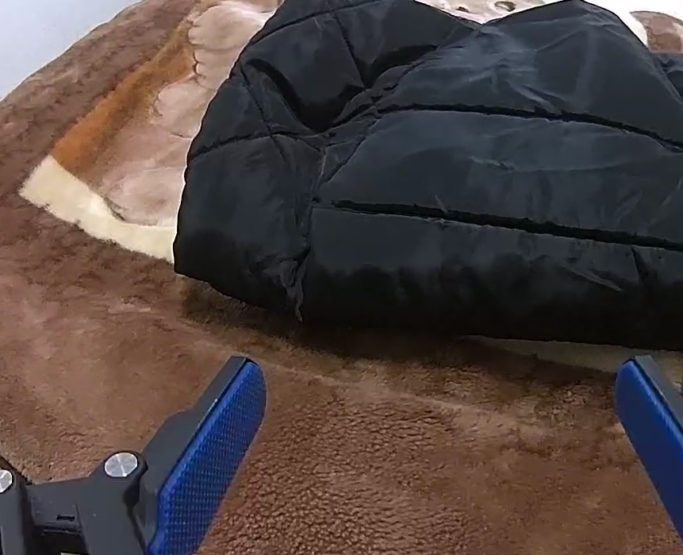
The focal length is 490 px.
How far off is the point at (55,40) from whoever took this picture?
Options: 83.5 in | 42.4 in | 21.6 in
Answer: 42.4 in
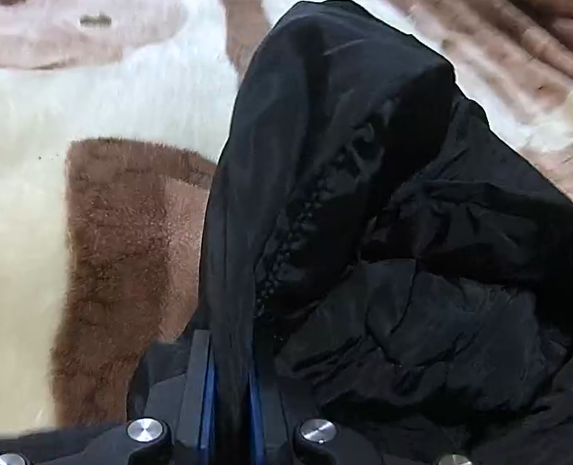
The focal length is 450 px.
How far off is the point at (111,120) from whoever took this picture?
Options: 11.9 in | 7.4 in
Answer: 11.9 in
